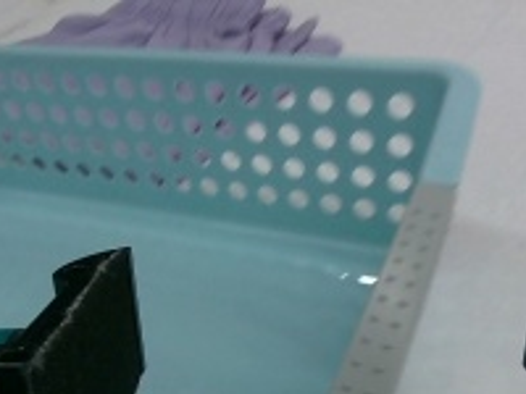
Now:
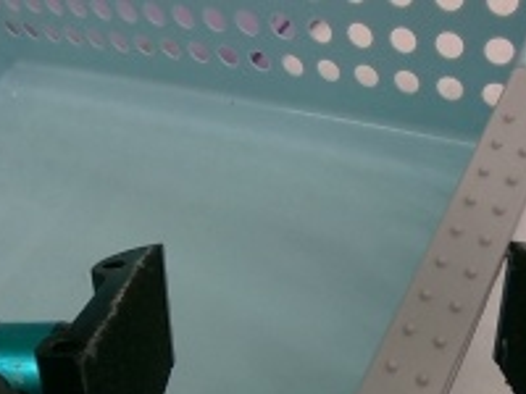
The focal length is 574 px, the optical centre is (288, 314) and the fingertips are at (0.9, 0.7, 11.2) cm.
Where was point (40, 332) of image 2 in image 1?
out of view
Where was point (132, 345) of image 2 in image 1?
[91, 353]
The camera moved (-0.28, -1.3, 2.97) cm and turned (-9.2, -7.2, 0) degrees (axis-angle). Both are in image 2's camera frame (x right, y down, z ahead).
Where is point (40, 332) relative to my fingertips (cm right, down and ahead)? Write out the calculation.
Same point in image 1: out of view, so can't triangulate
Depth by eye ≈ 8.3 cm
Right of the camera = (x − centre x) × depth / focal length = (40 − 288) × 8.3 / 574 = -3.6 cm
Down from the camera = (y − centre y) × depth / focal length = (332 − 314) × 8.3 / 574 = 0.3 cm
Offset = (right, down, depth) − fingertips = (-3.6, 0.3, 8.3) − (0.9, 0.7, 11.2) = (-4.5, -0.4, -2.9) cm
Would closing now pinch that exact spot? maybe
